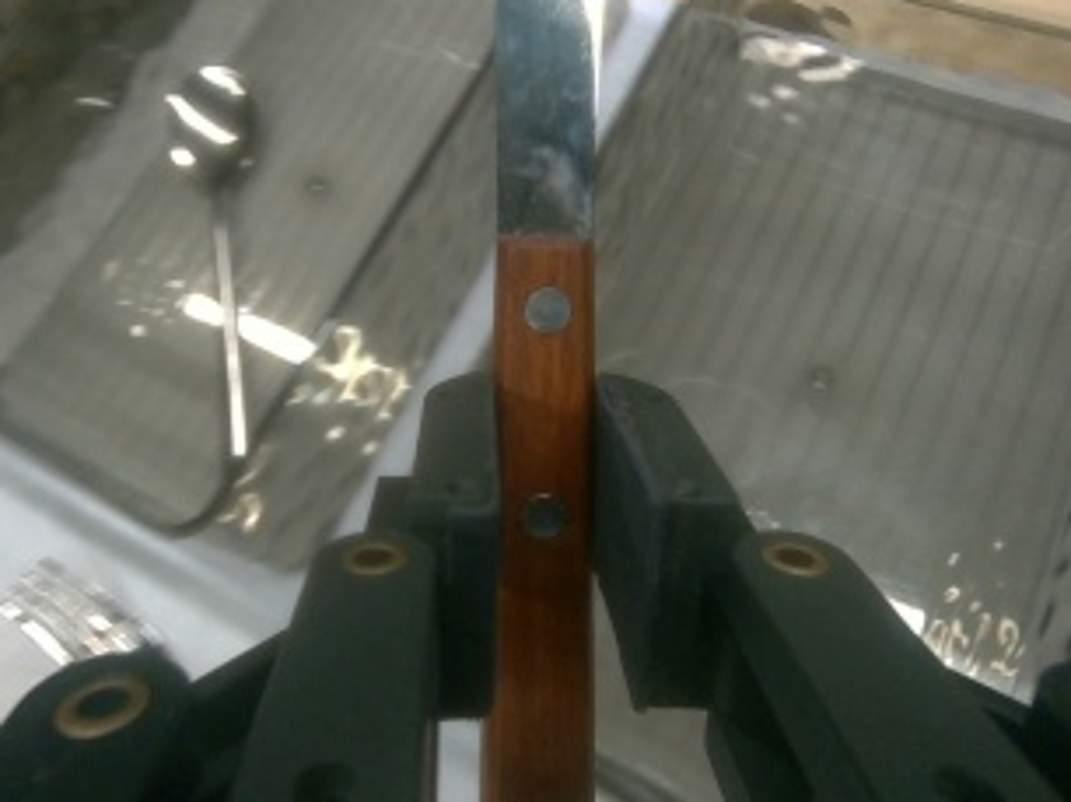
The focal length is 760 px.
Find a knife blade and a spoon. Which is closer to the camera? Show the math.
Knife blade: at (544, 82), depth ≈ 9.2 cm
Spoon: at (211, 127), depth ≈ 28.7 cm
Comparison: 9.2 < 28.7
Closer: knife blade
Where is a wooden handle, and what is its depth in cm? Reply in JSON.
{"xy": [540, 418], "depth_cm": 9.1}
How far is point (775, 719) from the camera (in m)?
0.061
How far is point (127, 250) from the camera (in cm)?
29.5
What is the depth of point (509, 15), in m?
0.092
